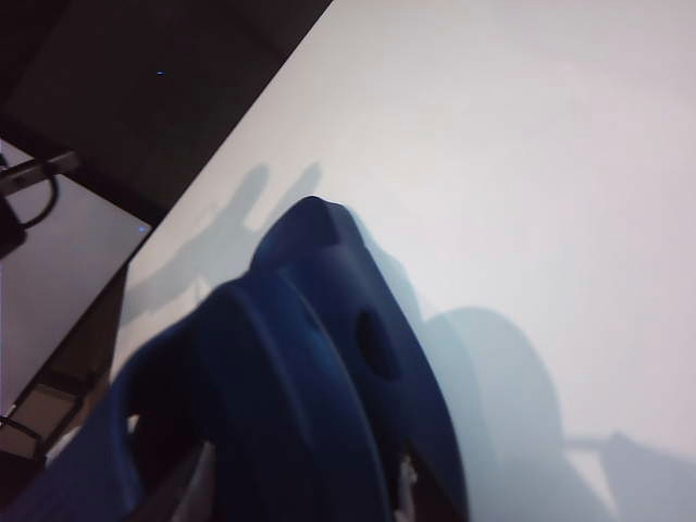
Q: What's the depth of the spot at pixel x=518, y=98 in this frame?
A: around 11.1 inches
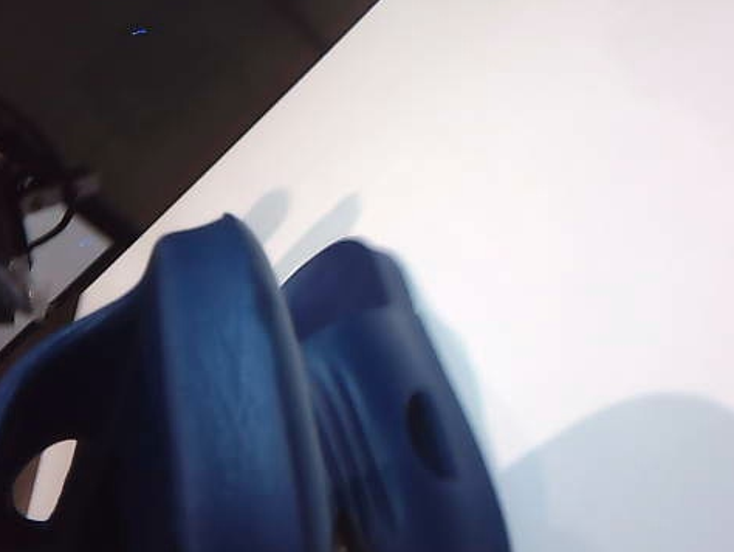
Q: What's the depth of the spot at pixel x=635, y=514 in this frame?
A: around 8.7 inches
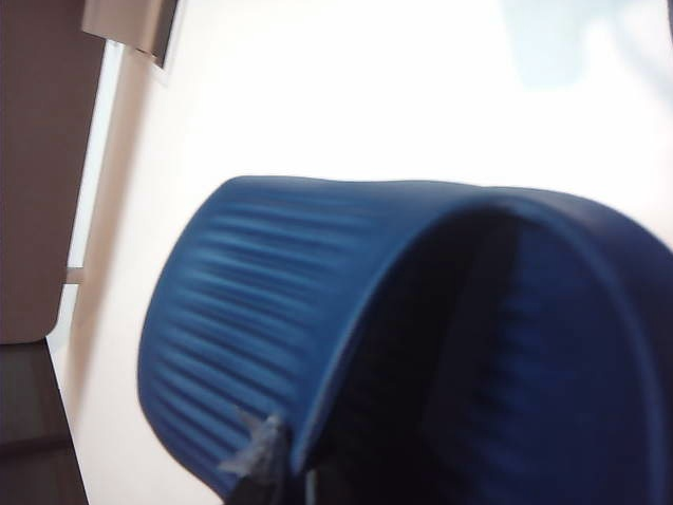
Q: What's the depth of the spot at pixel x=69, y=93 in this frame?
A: around 21.3 inches
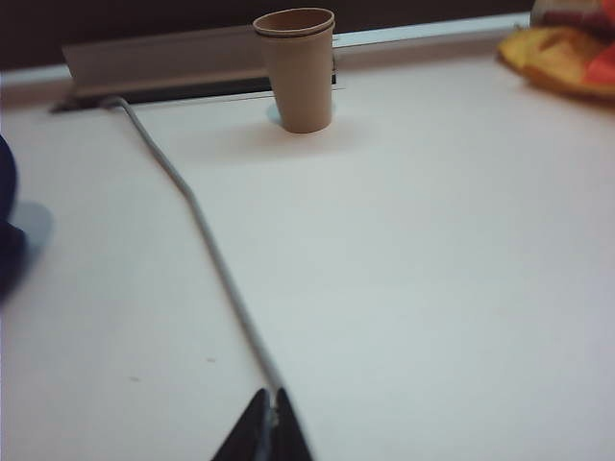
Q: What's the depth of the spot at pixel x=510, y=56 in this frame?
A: around 19.4 inches
